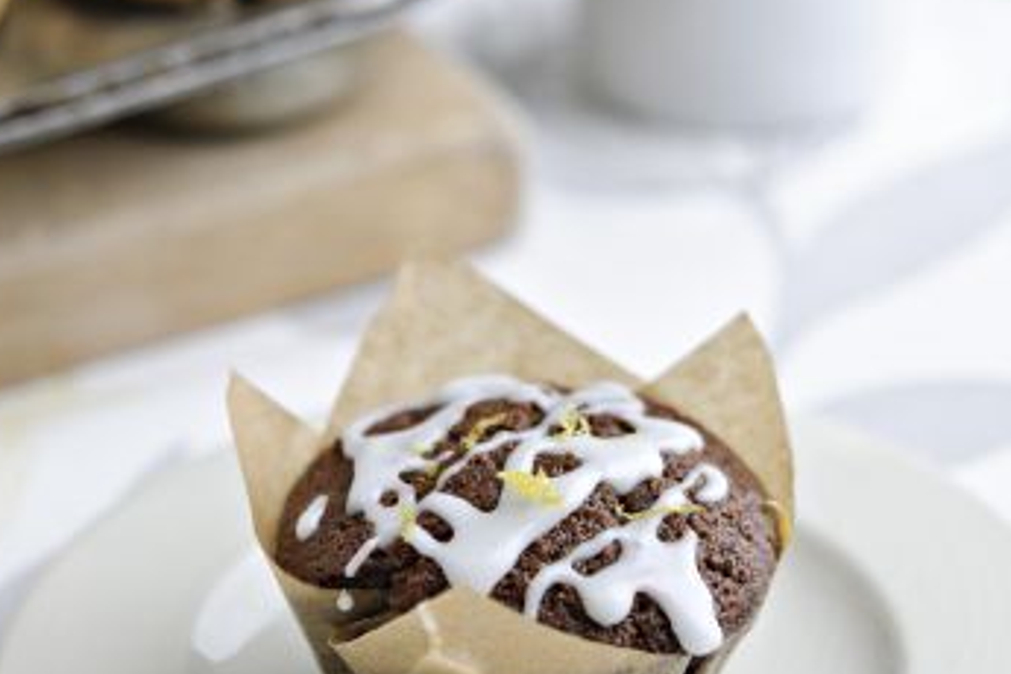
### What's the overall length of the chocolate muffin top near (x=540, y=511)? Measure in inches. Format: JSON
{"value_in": 2.7}

